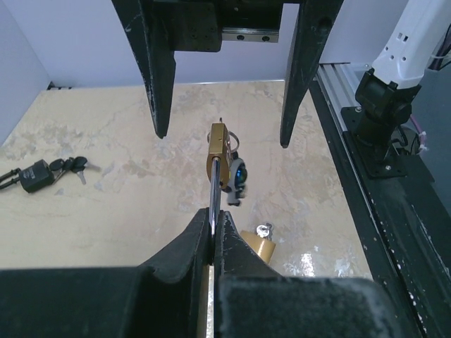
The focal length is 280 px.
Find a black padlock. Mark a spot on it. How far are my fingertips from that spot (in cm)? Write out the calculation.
Where the fingertips would meet: pixel (214, 216), depth ≈ 14.8 cm
Black padlock: pixel (38, 176), depth ≈ 50.0 cm
Ahead = object depth − fingertip depth = 50.0 − 14.8 = 35.2 cm
Right of the fingertips ≈ -34.4 cm
Down from the fingertips ≈ -1.5 cm
Straight-line distance = √(ahead² + right² + down²) = √(35.2² + (-34.4)² + (-1.5)²) = 49.2 cm
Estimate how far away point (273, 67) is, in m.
0.747
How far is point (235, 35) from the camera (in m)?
0.209
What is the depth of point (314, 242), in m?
0.428
